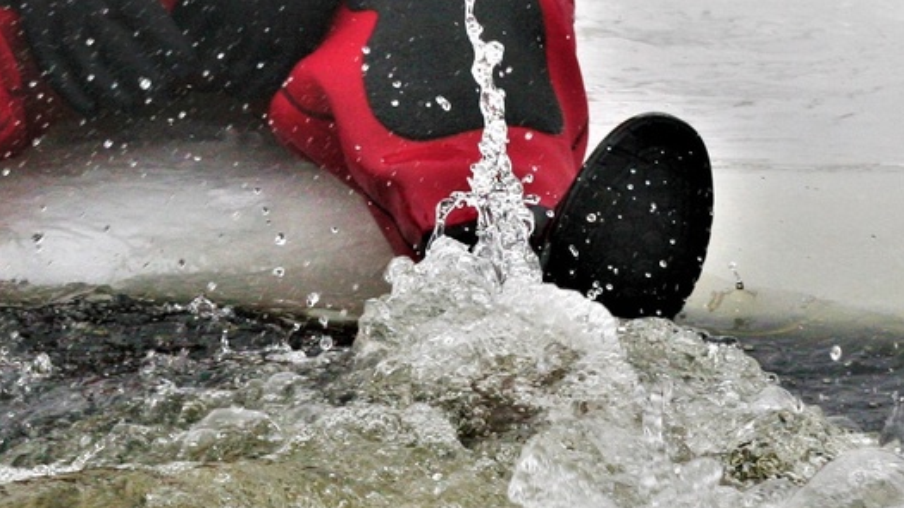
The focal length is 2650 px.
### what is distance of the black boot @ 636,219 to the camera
about 2.19 m

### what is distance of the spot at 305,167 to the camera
about 2.45 m

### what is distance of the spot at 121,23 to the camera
about 2.37 m

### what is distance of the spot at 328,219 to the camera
about 2.42 m

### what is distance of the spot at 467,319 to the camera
about 2.12 m

